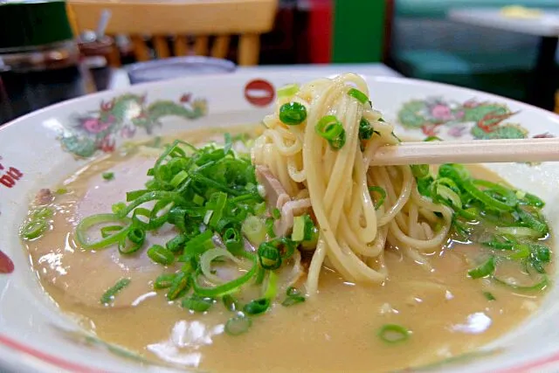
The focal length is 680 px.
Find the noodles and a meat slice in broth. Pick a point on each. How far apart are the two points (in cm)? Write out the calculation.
Noodles: at (348, 184), depth ≈ 27.7 cm
Meat slice in broth: at (108, 259), depth ≈ 28.1 cm
Offset across the image ≈ 10.4 cm
Depth offset = 28.1 - 27.7 = 0.4 cm
Distance = √(offset across the image² + depth offset²) = √(10.4² + 0.4²) = 10.4 cm
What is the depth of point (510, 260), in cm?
28.5
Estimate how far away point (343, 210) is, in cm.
28.2
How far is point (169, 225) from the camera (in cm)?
29.9
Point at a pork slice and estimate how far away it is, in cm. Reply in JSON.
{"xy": [272, 187], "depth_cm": 29.0}
